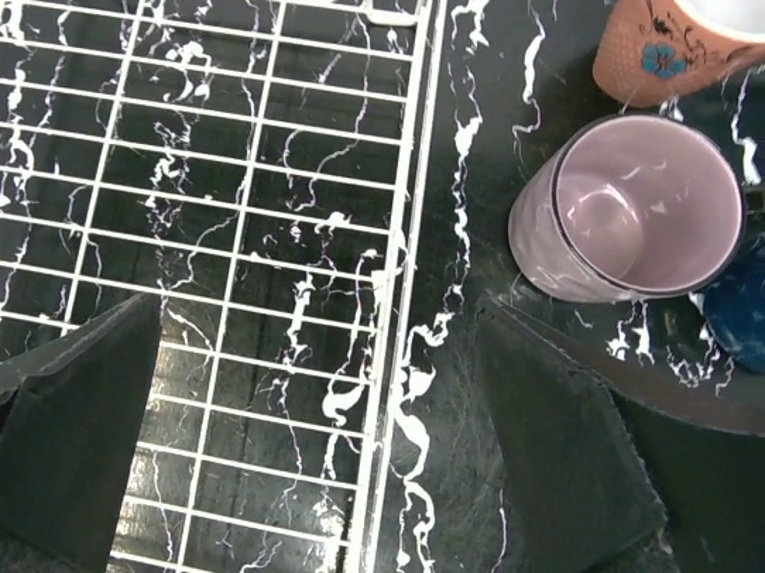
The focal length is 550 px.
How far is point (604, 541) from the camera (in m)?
0.081
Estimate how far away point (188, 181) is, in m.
0.354
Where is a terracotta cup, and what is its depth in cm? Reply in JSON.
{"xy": [685, 28], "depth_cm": 26.0}
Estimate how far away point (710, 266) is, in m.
0.253
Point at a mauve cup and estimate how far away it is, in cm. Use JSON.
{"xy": [634, 212], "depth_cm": 33.1}
